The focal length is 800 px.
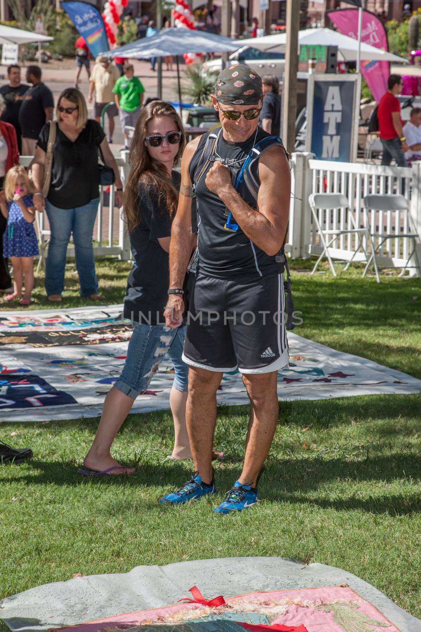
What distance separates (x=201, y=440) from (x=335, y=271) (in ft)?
22.1

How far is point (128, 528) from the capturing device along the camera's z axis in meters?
3.66

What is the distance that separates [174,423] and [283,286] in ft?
4.38

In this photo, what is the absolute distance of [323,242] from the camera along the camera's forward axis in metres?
10.1

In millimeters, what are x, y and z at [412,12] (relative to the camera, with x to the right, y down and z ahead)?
(13534, -20300, 53750)

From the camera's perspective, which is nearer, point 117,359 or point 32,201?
point 117,359

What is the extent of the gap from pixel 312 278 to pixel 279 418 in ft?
16.1

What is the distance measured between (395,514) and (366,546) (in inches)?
15.6

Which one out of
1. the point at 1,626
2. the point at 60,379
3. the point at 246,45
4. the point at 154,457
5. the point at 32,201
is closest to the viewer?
the point at 1,626

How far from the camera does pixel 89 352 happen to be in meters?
6.71

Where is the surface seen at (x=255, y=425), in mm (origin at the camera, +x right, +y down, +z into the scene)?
(210, 511, 3752)

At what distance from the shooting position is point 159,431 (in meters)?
4.93

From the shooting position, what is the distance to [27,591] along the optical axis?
10.0ft

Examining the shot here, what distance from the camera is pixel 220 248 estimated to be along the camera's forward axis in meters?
3.59

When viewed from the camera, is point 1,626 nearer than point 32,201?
Yes

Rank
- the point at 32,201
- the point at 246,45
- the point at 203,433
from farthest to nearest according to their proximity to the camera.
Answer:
the point at 246,45, the point at 32,201, the point at 203,433

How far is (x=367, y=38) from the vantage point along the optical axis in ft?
66.5

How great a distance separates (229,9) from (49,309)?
17.2 m

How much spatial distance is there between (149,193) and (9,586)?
191 cm

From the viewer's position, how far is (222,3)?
73.6ft

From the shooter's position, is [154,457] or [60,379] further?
[60,379]

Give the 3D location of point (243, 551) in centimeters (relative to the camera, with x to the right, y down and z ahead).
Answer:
(14, 101, 344)

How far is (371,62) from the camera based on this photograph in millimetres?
20375
